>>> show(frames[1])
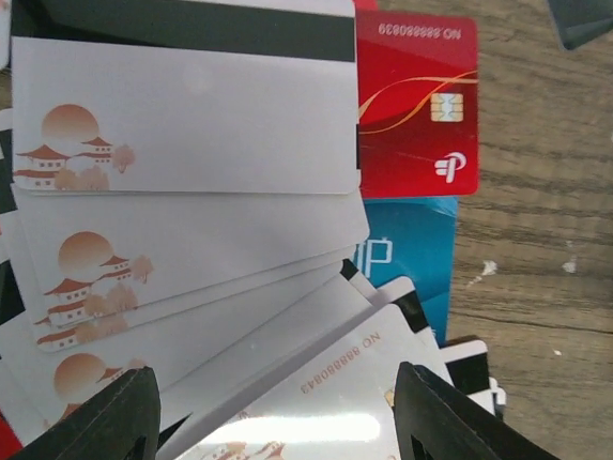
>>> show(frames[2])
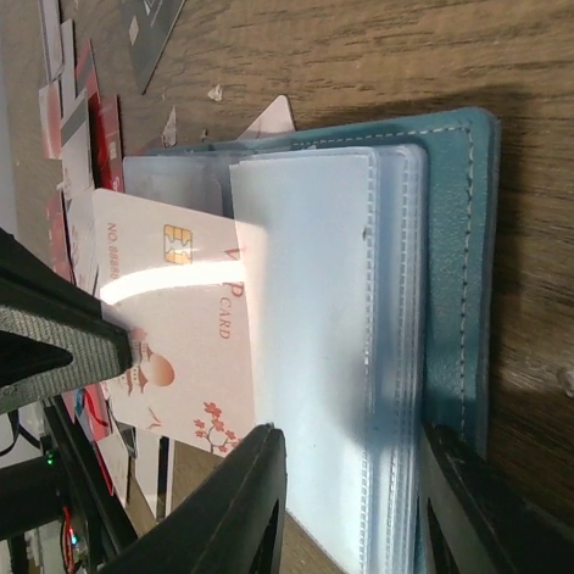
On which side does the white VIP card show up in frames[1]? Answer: Left
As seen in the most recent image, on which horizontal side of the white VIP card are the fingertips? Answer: Right
